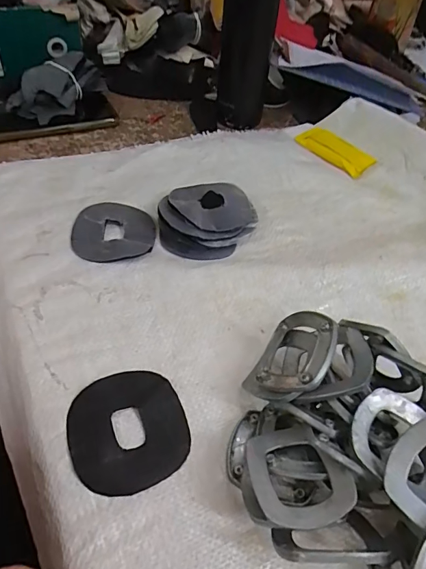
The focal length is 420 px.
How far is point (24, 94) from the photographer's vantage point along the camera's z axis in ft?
1.666

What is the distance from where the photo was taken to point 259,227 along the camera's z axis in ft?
1.444

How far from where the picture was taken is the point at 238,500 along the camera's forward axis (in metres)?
0.267

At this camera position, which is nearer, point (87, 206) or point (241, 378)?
point (241, 378)

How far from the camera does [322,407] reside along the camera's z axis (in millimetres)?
287

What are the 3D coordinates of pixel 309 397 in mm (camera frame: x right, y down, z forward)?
(62, 72, 270)

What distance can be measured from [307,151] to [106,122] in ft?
0.856

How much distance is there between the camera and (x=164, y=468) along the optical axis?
272mm

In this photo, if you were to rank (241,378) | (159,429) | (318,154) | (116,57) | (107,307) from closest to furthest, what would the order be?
(159,429) < (241,378) < (107,307) < (318,154) < (116,57)

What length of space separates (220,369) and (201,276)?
93 millimetres

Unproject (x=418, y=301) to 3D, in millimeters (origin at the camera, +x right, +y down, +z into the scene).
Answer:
(190, 16, 390)

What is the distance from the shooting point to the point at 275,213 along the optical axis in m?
0.466

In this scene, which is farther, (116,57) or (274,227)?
(116,57)

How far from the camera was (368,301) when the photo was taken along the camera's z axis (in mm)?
383

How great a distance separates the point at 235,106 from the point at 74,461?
1.534ft

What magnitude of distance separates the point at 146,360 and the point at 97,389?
4.2 centimetres

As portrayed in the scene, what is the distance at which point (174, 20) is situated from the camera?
673 millimetres

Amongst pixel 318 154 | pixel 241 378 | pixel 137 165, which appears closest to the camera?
pixel 241 378

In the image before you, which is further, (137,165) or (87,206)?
(137,165)

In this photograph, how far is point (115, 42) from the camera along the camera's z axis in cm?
64.4

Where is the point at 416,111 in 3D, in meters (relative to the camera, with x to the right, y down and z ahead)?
(0.304, -0.259, 0.634)

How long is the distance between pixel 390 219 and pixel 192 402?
314 millimetres
